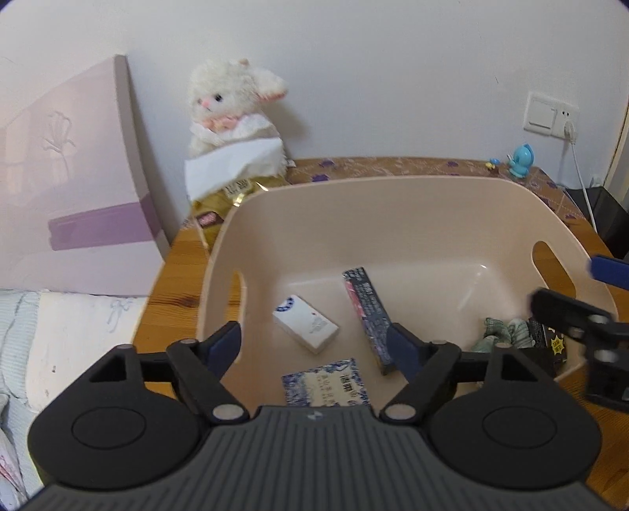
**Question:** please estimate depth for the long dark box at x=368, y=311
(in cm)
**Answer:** It's about 26.6 centimeters away.

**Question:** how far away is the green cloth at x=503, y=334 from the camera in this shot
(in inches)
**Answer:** I'd say 8.8 inches.

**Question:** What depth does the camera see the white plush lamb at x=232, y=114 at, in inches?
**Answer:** Roughly 14.9 inches.

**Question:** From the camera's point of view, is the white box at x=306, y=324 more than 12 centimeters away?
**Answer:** Yes.

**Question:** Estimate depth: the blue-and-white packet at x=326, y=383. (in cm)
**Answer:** I'd estimate 21.8 centimeters.

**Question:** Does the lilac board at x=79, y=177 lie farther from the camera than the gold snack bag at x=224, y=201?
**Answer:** Yes.

